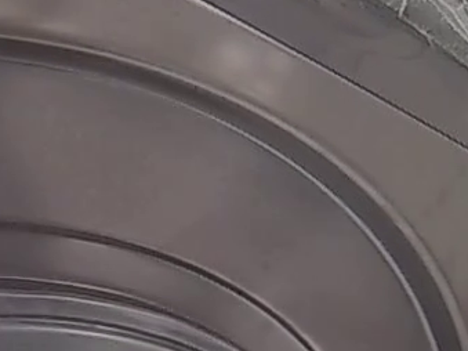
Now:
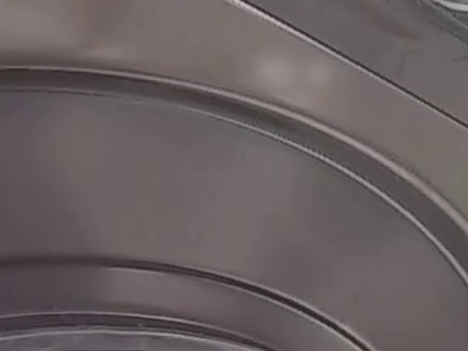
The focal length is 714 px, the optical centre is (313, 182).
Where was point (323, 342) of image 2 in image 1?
[233, 310]
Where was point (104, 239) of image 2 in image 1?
[3, 203]
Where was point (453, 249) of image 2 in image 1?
[365, 219]
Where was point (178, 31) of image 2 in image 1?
out of view
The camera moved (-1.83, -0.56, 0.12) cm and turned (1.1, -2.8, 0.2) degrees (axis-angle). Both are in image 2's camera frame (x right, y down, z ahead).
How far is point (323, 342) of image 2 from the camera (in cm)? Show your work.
In image 1: (233, 310)
Lens distortion: small
Corrected for the turn = (233, 310) rotated by (-1.1, 2.8, -0.2) degrees = (268, 324)
Disparity in x = 268 - 323 = -55 px
Pixels from centre = 268 - 313 = -45 px
Depth = (focal length * move right - pixels from centre * move ahead) / disparity = (714 * (-1.83) - (-45) * 0.12) / (-55) = (-1306.62 - (-5.4)) / (-55) = -1301.22 / (-55) = 23.7 cm
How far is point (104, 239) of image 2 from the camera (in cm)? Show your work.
In image 1: (3, 203)
Lens distortion: too large to triangulate
Depth: about 18.3 cm
